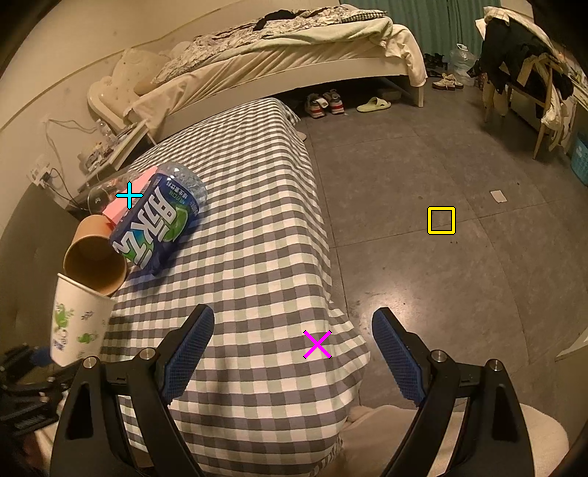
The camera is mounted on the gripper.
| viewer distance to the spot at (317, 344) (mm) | 142 |
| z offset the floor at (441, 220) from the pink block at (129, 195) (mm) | 484 |
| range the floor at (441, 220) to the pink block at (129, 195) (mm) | 900 |
